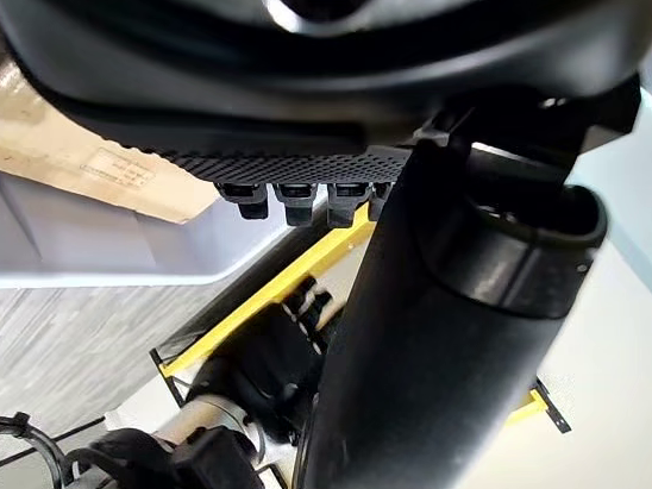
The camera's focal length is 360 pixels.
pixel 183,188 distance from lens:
408 mm
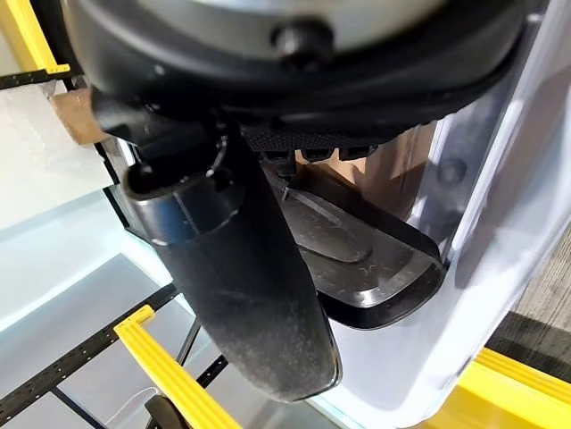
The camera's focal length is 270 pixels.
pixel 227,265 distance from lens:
65 mm
